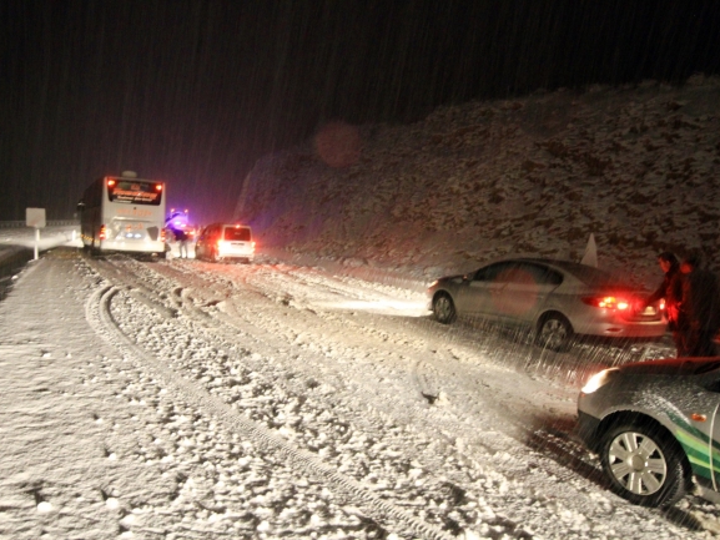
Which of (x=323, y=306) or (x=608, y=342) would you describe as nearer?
(x=608, y=342)

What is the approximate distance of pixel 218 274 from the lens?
1831 centimetres

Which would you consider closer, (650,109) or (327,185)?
(650,109)

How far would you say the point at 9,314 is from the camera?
9.24 meters

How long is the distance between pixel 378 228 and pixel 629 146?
467 inches

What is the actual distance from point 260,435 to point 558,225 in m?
18.6

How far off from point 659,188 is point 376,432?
18.8m

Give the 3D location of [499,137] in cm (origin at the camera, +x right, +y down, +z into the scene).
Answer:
(733, -695, 2866)

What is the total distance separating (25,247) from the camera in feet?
97.8

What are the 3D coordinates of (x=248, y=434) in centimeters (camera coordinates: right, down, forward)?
(-102, 152, 496)

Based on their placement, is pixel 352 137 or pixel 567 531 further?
pixel 352 137

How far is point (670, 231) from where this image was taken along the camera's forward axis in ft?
59.2

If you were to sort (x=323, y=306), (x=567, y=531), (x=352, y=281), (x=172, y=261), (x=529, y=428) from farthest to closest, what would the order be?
(x=172, y=261) > (x=352, y=281) > (x=323, y=306) > (x=529, y=428) > (x=567, y=531)

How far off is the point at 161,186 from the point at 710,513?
23166 mm

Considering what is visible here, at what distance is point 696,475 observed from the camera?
3998 millimetres

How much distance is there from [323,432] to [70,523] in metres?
2.36

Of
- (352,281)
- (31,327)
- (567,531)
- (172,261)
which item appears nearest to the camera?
(567,531)

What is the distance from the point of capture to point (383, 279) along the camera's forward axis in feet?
62.6

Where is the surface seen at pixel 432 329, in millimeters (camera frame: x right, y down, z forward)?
(1404, 1165, 10569)

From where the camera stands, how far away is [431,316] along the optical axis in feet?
39.6

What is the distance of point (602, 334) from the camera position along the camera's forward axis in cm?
850

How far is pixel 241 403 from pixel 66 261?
18.3 metres

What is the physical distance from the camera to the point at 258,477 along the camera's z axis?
4.17 m
